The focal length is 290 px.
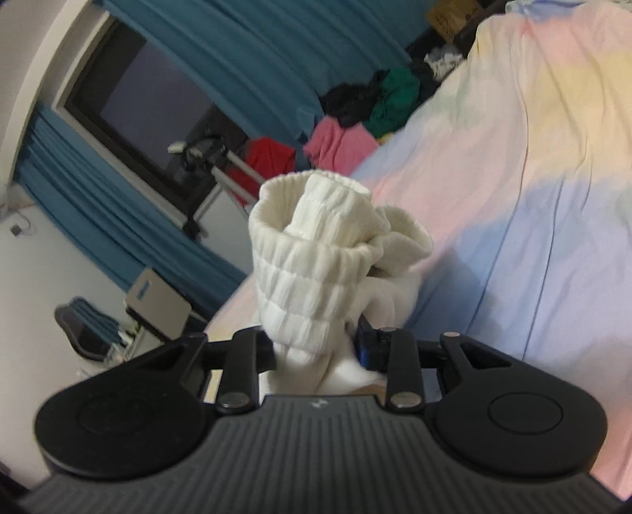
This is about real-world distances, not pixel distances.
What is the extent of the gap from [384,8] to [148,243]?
2.121m

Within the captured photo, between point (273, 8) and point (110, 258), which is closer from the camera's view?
point (273, 8)

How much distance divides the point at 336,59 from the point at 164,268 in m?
1.820

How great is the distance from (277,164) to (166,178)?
1.044 meters

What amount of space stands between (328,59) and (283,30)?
307 mm

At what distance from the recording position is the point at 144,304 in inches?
53.35

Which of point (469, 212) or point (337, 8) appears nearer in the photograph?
point (469, 212)

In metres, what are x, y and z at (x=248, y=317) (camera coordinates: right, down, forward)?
(-0.159, 0.147, 0.611)

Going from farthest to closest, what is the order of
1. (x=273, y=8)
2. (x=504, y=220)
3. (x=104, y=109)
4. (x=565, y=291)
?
(x=104, y=109)
(x=273, y=8)
(x=504, y=220)
(x=565, y=291)

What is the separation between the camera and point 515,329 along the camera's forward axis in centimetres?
20.4

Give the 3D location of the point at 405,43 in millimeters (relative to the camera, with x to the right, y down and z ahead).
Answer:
(460, -1135, 1290)

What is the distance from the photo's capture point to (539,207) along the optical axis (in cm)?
24.6

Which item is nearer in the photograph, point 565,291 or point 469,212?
point 565,291

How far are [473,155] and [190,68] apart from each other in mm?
1612

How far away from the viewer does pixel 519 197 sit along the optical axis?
0.274 metres

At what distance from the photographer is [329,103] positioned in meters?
1.409

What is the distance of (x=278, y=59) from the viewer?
4.445 ft

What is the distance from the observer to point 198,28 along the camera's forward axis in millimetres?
1199

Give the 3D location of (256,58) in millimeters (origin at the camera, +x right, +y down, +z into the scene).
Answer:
(-361, -1049, 1348)

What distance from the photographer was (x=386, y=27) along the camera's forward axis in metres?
1.246

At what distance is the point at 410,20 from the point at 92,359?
9.501 ft

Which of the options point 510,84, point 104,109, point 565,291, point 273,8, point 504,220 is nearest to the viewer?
point 565,291

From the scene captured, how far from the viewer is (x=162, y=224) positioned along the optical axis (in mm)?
1787
